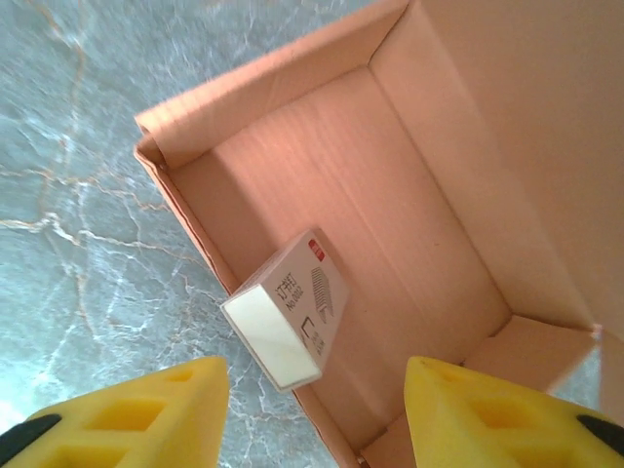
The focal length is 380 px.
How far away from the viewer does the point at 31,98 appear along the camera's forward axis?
13.3 centimetres

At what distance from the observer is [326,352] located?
0.110 meters

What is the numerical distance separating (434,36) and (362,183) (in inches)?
2.47

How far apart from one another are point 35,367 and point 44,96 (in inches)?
3.71

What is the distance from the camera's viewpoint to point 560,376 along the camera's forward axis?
141mm

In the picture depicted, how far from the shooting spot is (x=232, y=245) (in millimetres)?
150

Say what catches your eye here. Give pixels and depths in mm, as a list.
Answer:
- paper box (409,195): 175 mm

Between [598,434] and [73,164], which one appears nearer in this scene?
[598,434]

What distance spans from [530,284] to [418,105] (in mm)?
91

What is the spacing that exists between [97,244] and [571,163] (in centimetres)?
16.2

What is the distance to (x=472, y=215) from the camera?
172mm

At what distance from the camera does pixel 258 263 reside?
0.152 metres

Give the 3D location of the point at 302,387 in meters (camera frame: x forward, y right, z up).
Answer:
(0.145, -0.005, -0.060)

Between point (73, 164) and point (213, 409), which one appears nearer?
point (213, 409)

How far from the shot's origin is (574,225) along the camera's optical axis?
0.130 meters

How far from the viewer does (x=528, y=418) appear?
0.067 meters

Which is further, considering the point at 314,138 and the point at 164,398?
the point at 314,138

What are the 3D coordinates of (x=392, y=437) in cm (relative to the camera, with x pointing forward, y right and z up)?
(15.8, 3.2, -8.6)
